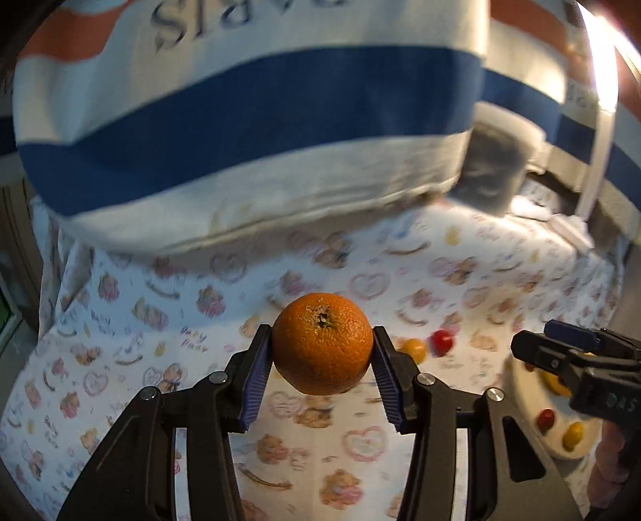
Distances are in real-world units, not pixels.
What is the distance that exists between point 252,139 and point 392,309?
20.1 cm

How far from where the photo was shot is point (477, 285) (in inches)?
8.95

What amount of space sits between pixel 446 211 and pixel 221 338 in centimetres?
23.9

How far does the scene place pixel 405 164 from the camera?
0.137 meters

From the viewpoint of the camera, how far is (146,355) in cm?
19.7

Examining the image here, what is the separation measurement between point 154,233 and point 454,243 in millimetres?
237

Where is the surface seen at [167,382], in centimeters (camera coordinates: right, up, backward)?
(-13.4, -10.1, -16.9)

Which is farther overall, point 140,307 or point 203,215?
point 140,307

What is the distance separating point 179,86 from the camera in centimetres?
9.8

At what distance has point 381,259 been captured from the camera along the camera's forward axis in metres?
0.210

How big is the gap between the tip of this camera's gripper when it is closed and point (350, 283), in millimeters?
102

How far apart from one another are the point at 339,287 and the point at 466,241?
0.128 meters

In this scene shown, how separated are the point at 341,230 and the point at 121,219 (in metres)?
0.165

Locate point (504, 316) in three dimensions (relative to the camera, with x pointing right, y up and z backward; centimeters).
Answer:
(24.4, -6.5, -25.3)

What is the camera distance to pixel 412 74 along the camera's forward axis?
107 millimetres

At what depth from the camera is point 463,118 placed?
124 mm

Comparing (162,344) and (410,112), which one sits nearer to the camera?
(410,112)

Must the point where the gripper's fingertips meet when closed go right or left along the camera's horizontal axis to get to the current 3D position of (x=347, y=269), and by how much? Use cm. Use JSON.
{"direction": "right", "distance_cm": 2.5}

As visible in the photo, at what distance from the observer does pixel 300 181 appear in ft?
0.449

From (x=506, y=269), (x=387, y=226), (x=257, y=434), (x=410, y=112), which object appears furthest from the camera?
(x=506, y=269)

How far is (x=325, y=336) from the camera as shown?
0.096 m

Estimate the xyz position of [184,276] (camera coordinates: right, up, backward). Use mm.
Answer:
(-132, -8, -214)

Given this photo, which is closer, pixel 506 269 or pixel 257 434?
pixel 257 434

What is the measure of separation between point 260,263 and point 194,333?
102 mm

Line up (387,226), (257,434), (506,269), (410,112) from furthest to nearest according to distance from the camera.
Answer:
(506,269)
(387,226)
(257,434)
(410,112)

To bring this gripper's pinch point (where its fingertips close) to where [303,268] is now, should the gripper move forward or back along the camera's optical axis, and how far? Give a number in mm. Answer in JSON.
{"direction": "forward", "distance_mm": 87}

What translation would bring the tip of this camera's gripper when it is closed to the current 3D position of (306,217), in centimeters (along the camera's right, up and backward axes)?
(-0.8, 6.5, -1.7)
